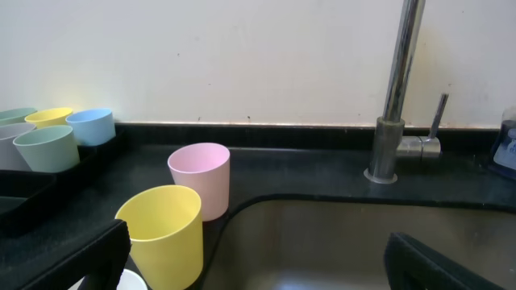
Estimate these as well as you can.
Query: Which way would a fan aimed from the faucet at the pink cup push the air, right or left as seen by the camera?
[A] left
[B] right
Result: [A] left
Query: Suppose the picture is reflected across a vertical line. Would the pink cup then sit to the left or right of the faucet?
[A] left
[B] right
Result: [B] right
